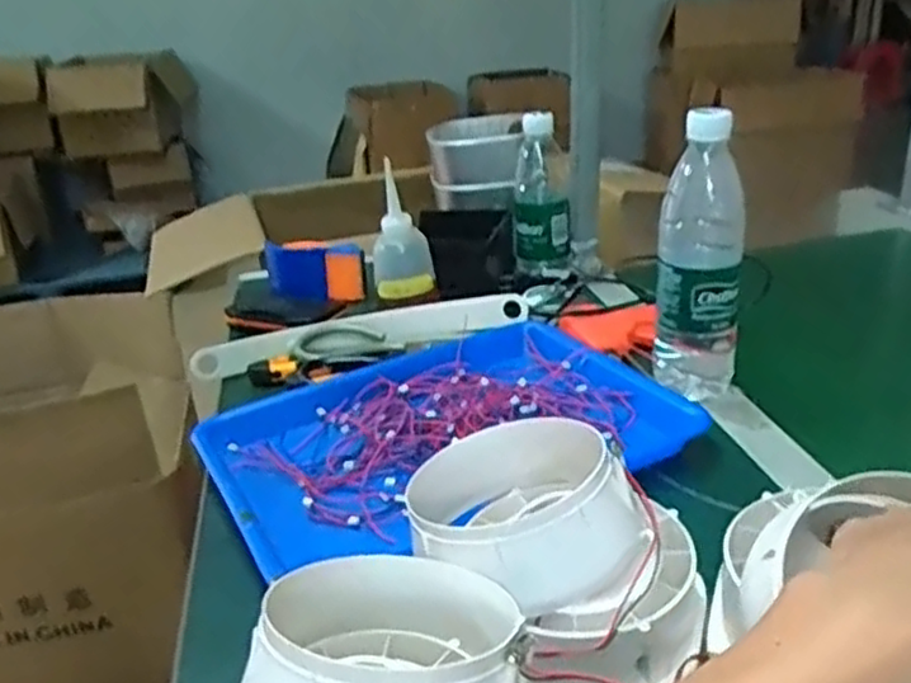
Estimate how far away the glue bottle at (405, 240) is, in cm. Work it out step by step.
Edge pixels: (386, 156), (394, 301)
Real size ≈ 14.6 cm
Size in the image = √((394 − 386)² + (301 − 156)²) = 145 px
Focal length ≈ 850 px
Distance = focal length × real size ÷ size in the image = 850 × 14.6 ÷ 145 = 85.6 cm
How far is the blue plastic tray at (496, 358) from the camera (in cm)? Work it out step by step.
Edge pixels: (247, 548), (697, 405)
Real size ≈ 36.5 cm
Size in the image = √((697 − 247)² + (548 − 405)²) = 472 px
Distance = focal length × real size ÷ size in the image = 850 × 36.5 ÷ 472 = 65.7 cm
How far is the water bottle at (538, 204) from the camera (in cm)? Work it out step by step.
Edge pixels: (542, 111), (541, 276)
Real size ≈ 18.0 cm
Size in the image = √((542 − 541)² + (276 − 111)²) = 165 px
Distance = focal length × real size ÷ size in the image = 850 × 18.0 ÷ 165 = 92.7 cm
